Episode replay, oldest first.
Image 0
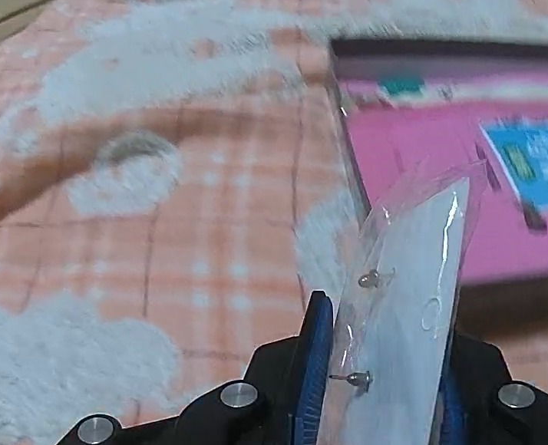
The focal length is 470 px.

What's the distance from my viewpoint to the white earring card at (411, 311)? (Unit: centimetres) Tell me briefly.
It's about 9.1 cm away.

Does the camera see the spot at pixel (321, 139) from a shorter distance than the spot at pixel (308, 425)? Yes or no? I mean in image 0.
no

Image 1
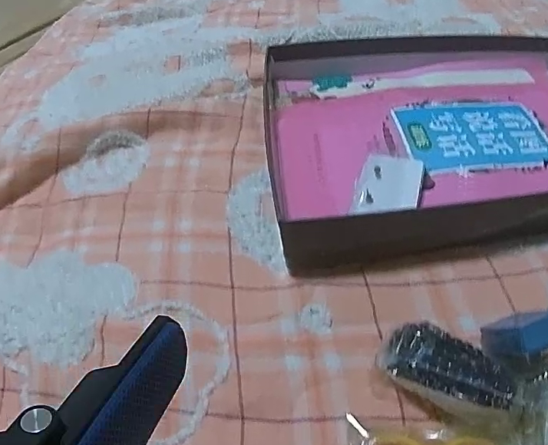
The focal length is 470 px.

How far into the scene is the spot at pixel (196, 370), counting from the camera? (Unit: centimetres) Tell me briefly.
Roughly 23.2 cm.

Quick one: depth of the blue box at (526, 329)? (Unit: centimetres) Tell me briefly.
Its depth is about 18.3 cm.

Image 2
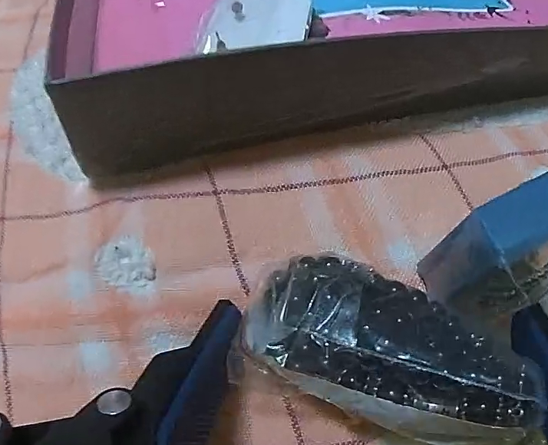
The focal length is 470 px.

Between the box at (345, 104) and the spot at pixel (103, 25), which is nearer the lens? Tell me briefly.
It looks like the box at (345, 104) is nearer.

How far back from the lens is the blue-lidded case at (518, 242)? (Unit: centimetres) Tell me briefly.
Maybe 9.1 cm.

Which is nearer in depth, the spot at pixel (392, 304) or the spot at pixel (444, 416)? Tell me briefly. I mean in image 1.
Closer: the spot at pixel (444, 416)

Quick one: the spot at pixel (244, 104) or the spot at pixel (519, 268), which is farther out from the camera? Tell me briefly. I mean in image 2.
The spot at pixel (244, 104), it's more distant.

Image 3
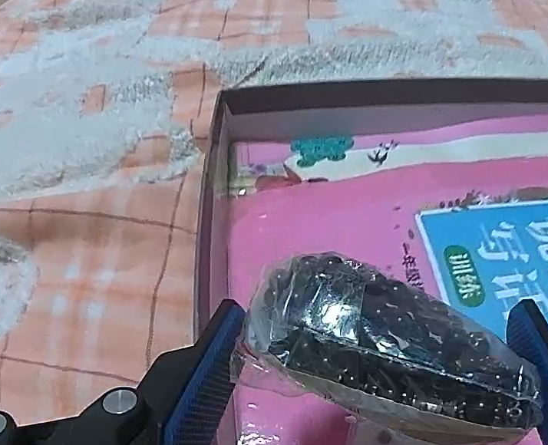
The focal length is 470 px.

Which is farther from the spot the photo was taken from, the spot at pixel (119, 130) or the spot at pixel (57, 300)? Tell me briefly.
The spot at pixel (119, 130) is further away.

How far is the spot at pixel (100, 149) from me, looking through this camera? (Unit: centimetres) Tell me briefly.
Close to 28.0 cm.

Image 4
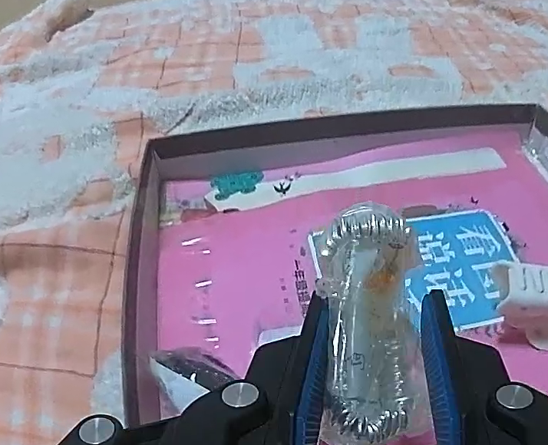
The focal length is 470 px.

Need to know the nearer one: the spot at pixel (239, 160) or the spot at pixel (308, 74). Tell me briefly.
The spot at pixel (239, 160) is the nearer one.

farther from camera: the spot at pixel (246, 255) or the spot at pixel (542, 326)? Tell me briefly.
the spot at pixel (246, 255)

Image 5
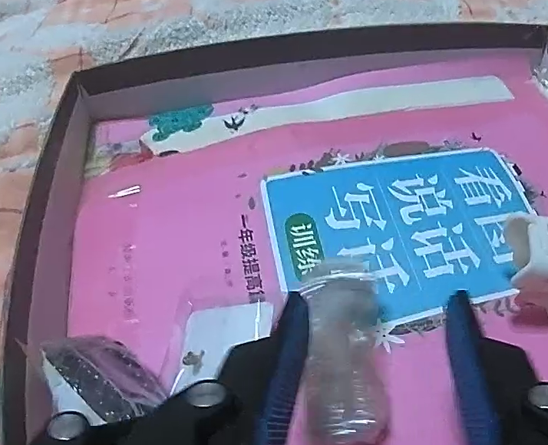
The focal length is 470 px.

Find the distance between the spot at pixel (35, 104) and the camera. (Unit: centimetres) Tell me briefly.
27.5 cm from the camera.

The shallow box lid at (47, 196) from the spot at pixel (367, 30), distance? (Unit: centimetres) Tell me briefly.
Straight line: 19.2 cm.

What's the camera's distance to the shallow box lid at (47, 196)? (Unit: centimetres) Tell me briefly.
The camera is 19.4 cm from the shallow box lid at (47, 196).

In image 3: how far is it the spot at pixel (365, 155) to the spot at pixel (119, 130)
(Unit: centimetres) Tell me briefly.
Straight line: 15.7 cm.

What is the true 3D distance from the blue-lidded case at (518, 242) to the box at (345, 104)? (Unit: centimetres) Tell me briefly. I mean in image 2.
Approximately 7.8 cm.

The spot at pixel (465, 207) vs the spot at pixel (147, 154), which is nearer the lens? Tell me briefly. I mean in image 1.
That's the spot at pixel (465, 207).

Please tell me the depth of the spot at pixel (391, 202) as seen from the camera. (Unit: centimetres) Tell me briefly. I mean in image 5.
It's roughly 20.6 cm from the lens.

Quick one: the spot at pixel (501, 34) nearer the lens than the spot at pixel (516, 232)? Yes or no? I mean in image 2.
no

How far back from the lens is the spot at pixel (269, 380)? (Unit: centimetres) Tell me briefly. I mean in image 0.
Its depth is about 8.9 cm.

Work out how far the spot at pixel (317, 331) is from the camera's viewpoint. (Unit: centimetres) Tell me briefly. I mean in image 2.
Around 10.2 cm.

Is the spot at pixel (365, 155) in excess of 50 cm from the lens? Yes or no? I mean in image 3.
no

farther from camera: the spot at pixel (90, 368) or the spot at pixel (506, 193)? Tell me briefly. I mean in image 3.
The spot at pixel (506, 193) is more distant.

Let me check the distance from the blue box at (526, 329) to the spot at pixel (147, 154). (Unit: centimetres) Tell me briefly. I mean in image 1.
About 29.0 cm, straight-line.

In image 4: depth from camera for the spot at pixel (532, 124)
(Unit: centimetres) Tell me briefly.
The depth is 33.3 cm.

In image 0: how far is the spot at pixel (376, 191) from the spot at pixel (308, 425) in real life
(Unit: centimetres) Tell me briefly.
Roughly 19.6 cm in a straight line.

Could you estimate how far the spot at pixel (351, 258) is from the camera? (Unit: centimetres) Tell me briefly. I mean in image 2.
Looks like 13.3 cm.

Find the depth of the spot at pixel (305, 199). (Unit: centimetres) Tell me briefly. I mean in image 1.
Looks like 31.1 cm.

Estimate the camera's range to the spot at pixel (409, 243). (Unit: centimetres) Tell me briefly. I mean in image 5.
It's about 19.2 cm away.

